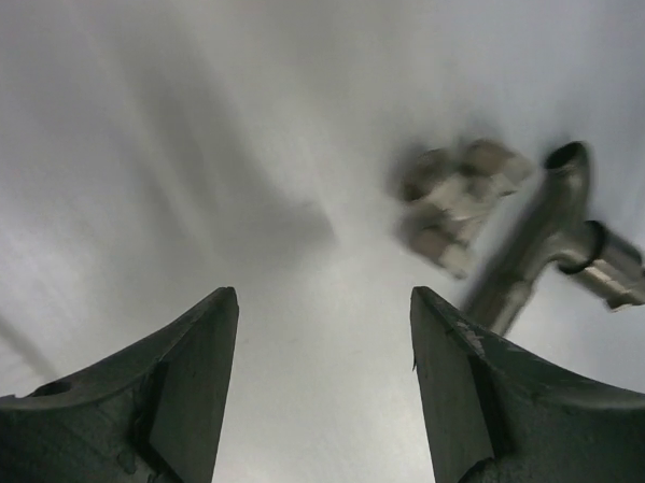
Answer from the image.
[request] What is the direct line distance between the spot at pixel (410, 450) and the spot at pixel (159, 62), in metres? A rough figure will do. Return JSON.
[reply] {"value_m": 0.20}
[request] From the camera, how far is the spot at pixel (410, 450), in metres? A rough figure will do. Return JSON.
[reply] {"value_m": 0.22}
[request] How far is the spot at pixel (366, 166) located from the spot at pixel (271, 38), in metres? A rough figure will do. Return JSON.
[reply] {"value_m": 0.06}
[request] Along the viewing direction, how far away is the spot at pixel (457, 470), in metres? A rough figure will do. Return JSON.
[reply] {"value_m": 0.10}
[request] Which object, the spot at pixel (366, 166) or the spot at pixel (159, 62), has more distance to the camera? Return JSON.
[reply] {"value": "spot at pixel (366, 166)"}
